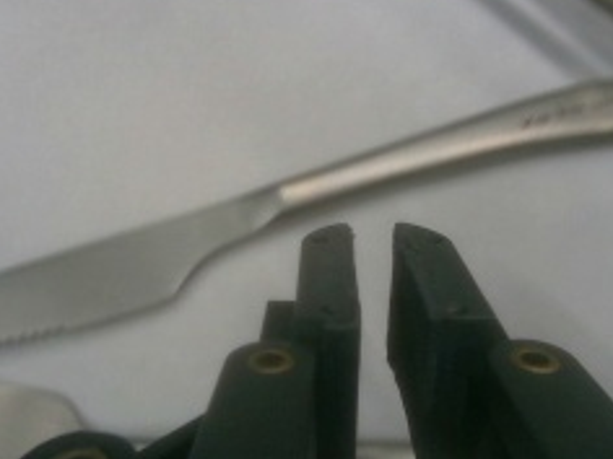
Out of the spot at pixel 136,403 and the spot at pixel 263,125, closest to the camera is the spot at pixel 136,403.
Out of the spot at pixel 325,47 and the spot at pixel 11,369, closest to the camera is the spot at pixel 11,369.
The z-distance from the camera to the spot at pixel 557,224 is 14.4 cm.
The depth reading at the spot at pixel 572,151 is 15.1 cm.
